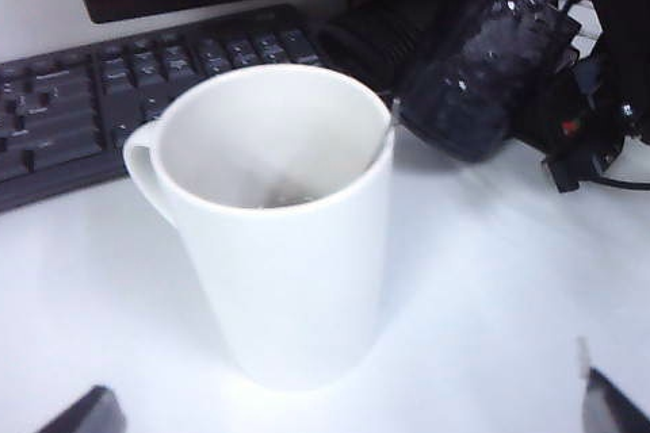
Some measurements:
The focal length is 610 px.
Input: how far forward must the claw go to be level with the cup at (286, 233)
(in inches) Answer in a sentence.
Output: The gripper's remaining advance to be level with the cup at (286, 233) is 3.7 in.
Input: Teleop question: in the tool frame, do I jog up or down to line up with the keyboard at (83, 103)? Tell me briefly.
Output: It's down in the gripper's frame.
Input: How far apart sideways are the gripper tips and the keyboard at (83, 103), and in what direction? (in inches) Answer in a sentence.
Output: The arm's lateral step to align the jaws with the keyboard at (83, 103) is 7.7 in to the left.
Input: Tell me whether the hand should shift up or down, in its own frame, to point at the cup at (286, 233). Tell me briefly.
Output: You'd move down.
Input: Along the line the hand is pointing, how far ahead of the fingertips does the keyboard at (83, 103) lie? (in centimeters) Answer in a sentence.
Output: In the gripper's forward direction, the gap from the tips to the keyboard at (83, 103) measures 28.6 cm.
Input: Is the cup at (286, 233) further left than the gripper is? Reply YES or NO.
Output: YES.
